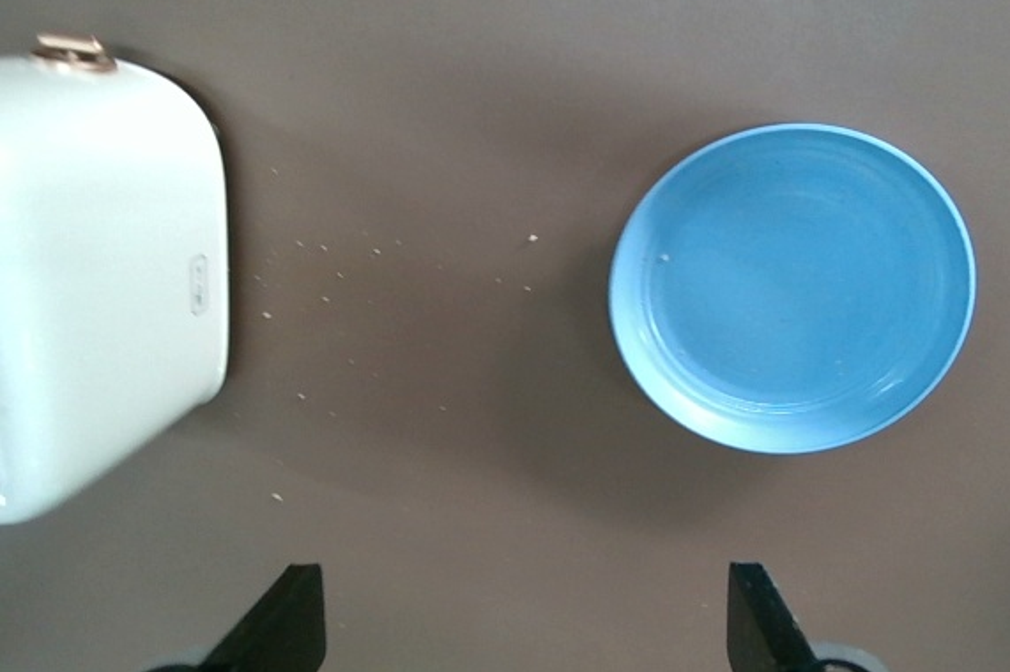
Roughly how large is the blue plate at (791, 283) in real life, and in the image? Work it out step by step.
True size ≈ 19.6 cm
Opposite edges: (611, 288), (973, 288)
Size in the image = 973 - 611 = 362 px
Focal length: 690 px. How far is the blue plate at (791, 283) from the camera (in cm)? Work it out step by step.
Depth = focal length · true size / size in the image = 690 · 19.6 / 362 = 37.4 cm
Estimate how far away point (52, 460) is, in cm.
34.4
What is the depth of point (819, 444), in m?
0.416
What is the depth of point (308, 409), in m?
0.497
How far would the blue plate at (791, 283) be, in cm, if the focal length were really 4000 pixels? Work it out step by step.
Depth = focal length · true size / size in the image = 4000 · 19.6 / 362 = 216.6 cm
